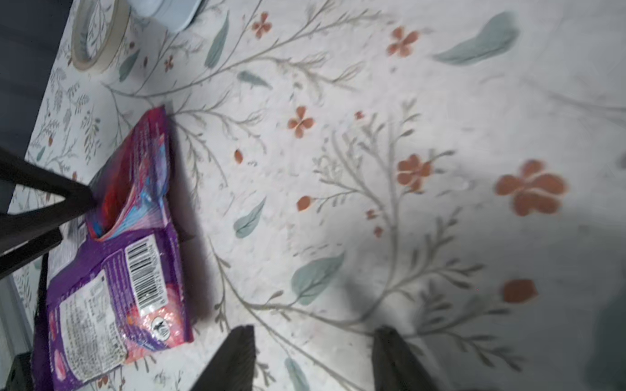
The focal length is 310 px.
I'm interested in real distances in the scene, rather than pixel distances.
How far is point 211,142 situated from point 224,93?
27 mm

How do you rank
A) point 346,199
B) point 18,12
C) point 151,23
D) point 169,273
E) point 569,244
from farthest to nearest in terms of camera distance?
point 18,12
point 151,23
point 169,273
point 346,199
point 569,244

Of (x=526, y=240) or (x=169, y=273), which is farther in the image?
(x=169, y=273)

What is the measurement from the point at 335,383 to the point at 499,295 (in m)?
0.07

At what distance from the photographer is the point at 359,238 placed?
0.403 feet

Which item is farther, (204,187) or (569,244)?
(204,187)

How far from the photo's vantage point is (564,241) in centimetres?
8.9

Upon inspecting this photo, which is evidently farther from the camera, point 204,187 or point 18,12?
point 18,12

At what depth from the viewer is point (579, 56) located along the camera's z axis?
8.8cm

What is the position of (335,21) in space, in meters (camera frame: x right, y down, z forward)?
(0.010, -0.075, 0.134)

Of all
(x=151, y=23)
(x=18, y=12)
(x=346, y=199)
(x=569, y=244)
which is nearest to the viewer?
(x=569, y=244)

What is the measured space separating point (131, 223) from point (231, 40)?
0.11 metres

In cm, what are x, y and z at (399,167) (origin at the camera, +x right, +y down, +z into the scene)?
(3.3, -1.0, 11.5)

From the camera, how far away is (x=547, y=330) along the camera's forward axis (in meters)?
0.09

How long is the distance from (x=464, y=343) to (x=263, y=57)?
14.6cm

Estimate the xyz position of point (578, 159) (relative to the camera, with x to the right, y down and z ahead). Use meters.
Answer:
(0.078, -0.010, 0.087)

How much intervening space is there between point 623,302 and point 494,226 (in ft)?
0.11

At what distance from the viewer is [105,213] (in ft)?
0.60

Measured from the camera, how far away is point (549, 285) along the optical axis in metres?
0.09

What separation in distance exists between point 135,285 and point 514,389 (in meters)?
0.17

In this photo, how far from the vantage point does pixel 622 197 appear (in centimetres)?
8.3

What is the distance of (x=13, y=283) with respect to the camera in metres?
0.33

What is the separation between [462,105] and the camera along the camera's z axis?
104 mm
